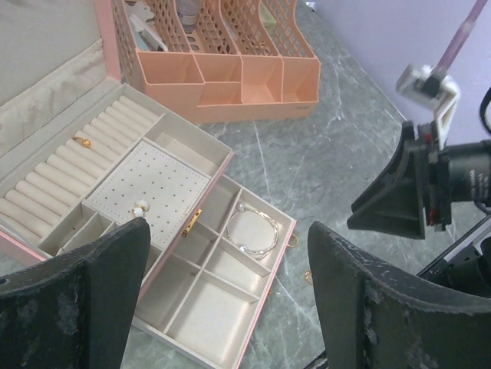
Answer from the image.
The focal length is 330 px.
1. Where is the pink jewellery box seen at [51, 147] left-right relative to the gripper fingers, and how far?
0.201 m left.
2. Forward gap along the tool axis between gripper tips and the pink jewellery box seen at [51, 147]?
Approximately 0.174 m.
